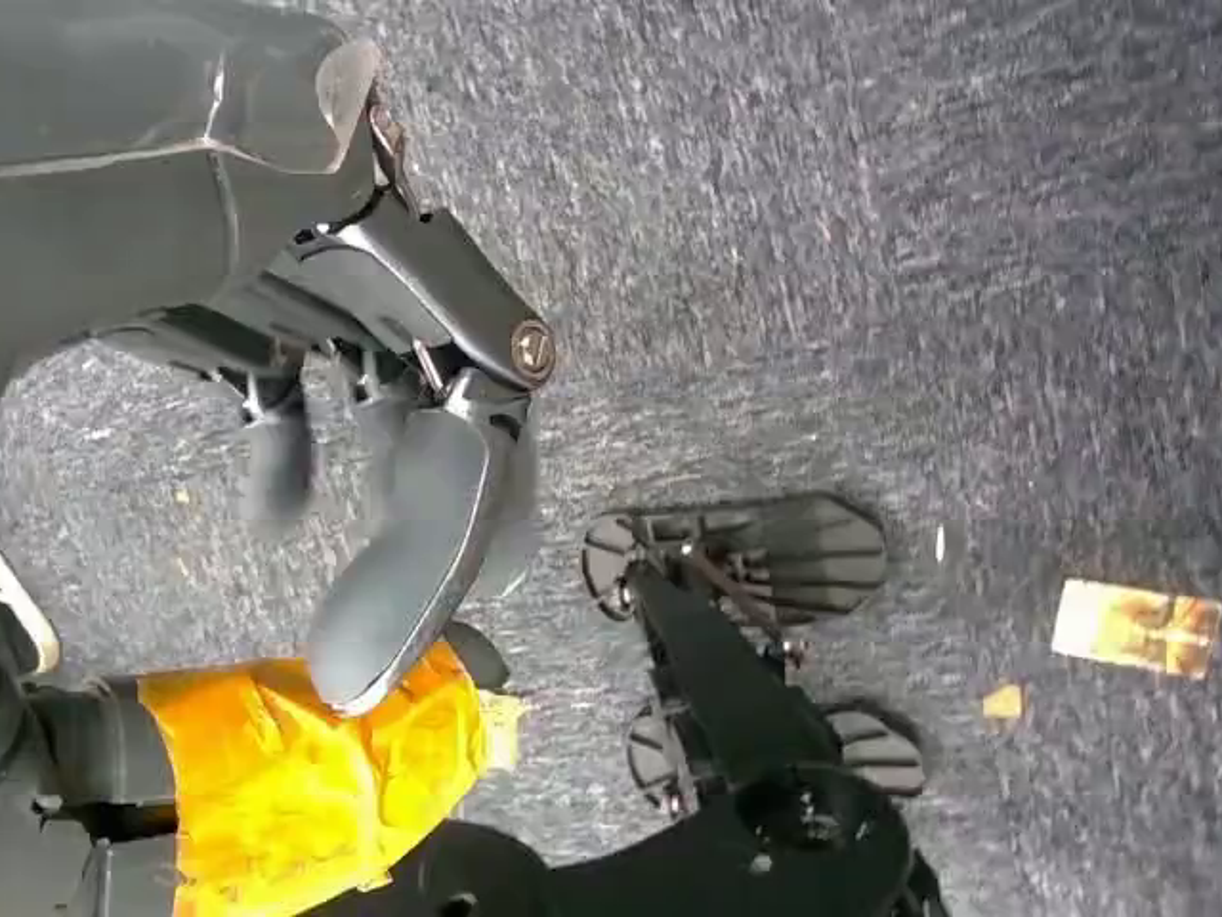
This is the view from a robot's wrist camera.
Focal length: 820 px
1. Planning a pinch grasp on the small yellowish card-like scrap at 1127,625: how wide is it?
Close to 0.052 m.
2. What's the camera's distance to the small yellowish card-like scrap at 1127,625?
About 0.537 m.
